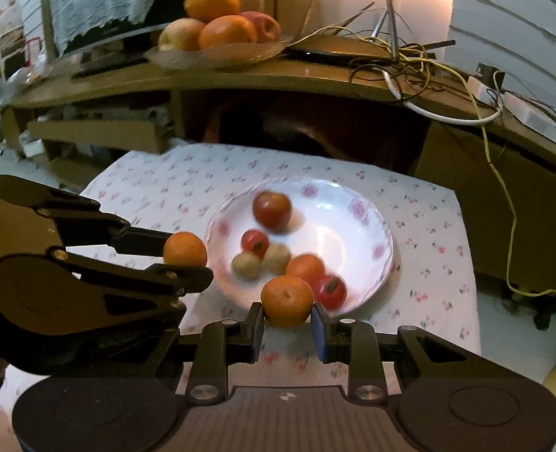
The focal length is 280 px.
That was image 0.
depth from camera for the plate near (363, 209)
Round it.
29 cm
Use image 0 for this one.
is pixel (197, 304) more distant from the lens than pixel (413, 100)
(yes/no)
no
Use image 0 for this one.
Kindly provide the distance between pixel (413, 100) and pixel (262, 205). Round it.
24 cm
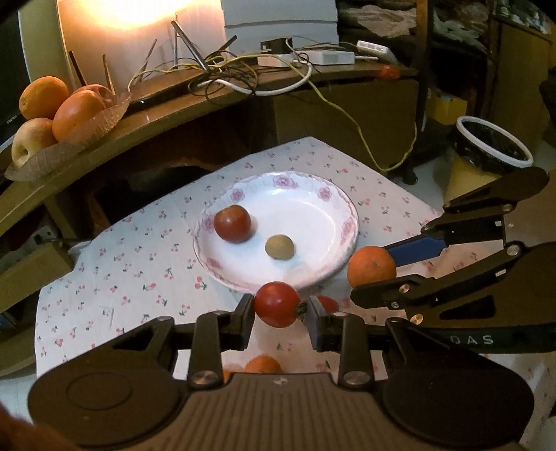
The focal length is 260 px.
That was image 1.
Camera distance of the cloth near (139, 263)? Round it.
30 cm
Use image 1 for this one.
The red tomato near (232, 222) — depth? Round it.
27 cm
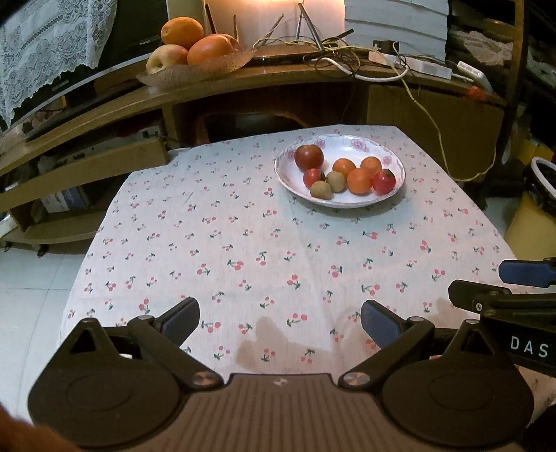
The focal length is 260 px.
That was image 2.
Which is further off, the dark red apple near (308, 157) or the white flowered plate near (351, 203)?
the dark red apple
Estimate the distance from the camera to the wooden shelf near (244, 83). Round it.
39 cm
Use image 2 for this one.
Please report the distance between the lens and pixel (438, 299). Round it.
22 cm
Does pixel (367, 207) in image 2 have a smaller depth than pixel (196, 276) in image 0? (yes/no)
no
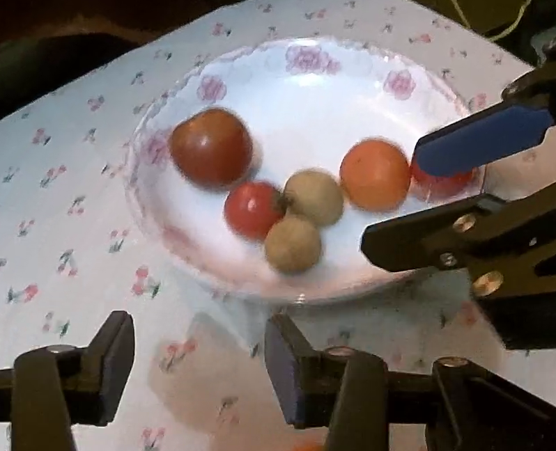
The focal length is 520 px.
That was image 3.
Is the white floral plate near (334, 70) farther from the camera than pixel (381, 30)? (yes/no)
no
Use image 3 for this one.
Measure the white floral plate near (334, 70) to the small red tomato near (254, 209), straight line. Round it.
12 cm
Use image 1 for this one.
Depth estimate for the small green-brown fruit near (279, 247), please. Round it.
26 cm
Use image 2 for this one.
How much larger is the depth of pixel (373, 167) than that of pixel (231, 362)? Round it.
13 cm
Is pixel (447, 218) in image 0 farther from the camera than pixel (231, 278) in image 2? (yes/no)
yes
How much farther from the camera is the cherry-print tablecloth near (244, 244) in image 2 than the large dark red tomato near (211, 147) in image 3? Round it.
5 cm
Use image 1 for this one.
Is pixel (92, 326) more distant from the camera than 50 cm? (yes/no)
no
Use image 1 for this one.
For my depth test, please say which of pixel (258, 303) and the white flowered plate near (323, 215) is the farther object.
the white flowered plate near (323, 215)
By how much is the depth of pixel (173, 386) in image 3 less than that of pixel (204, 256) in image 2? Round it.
7 cm
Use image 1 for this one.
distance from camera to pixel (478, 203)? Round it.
13 cm
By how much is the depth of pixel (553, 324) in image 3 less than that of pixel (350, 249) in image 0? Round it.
18 cm
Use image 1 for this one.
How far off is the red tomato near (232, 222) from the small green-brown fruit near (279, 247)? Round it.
6 cm
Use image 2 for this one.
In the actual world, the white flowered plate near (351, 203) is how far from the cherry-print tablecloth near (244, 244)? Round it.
13 cm
